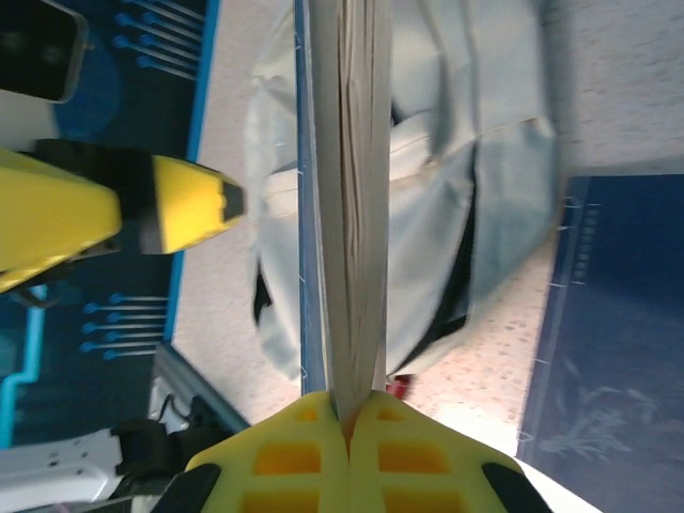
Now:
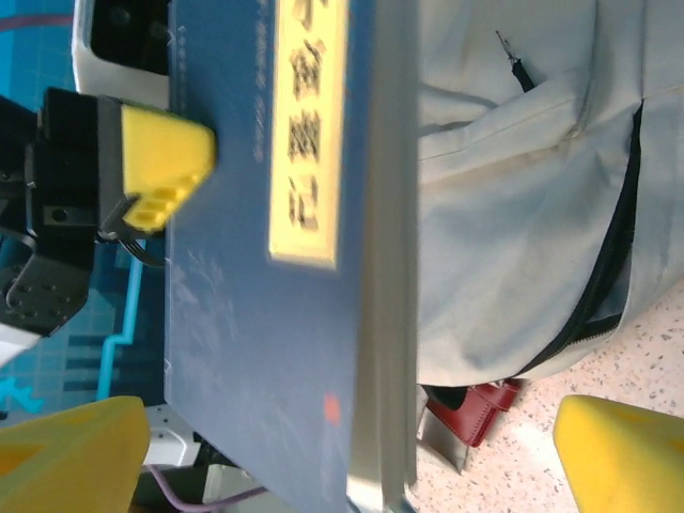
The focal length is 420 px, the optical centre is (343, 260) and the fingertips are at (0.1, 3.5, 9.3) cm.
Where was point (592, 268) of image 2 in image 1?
[448, 277]
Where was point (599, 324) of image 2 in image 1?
[456, 322]
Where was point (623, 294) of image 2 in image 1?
[471, 297]
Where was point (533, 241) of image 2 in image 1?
[404, 255]
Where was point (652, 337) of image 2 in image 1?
[501, 329]
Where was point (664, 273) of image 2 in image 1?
[496, 277]
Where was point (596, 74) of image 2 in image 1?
[445, 115]
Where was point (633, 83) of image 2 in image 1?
[470, 124]
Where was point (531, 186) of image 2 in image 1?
[402, 207]
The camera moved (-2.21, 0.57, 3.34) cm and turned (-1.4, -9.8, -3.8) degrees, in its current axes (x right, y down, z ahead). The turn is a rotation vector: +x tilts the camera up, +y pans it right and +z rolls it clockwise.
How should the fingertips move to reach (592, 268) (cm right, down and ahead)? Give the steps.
Match in image 1: (448, 277)
Lens distortion: small
With the camera's turn undone = (448, 277) rotated by (1.4, 9.8, 3.8) degrees = (527, 277)
Parallax in x = 527 − 592 = -65 px
Pixels from centre = 527 − 343 = 184 px
Depth = (focal length × move right − pixels from centre × move ahead) / parallax = (420 × (-2.21) − 184 × 3.34) / (-65) = (-928.2 − 614.56) / (-65) = -1542.76 / (-65) = 23.7 cm
Right of the camera ≈ 14.2 cm
Down from the camera ≈ 0.5 cm
Offset = (right, down, depth) − fingertips = (14.2, 0.5, 23.7) − (0.1, 3.5, 9.3) = (14.1, -3.0, 14.4) cm
If I closed now, would that point be between the fingertips? no
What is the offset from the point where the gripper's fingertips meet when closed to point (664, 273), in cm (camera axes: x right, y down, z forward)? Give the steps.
Match in image 1: (496, 277)
Lens distortion: small
With the camera's turn undone = (496, 277) rotated by (1.4, 9.8, 3.8) degrees = (582, 281)
Parallax in x = 582 − 664 = -82 px
Pixels from centre = 582 − 343 = 239 px
Depth = (focal length × move right − pixels from centre × move ahead) / parallax = (420 × (-2.21) − 239 × 3.34) / (-82) = (-928.2 − 798.26) / (-82) = -1726.46 / (-82) = 21.1 cm
Right of the camera ≈ 16.3 cm
Down from the camera ≈ 0.6 cm
Offset = (right, down, depth) − fingertips = (16.3, 0.6, 21.1) − (0.1, 3.5, 9.3) = (16.2, -2.9, 11.8) cm
If I closed now, would that point be between the fingertips? no
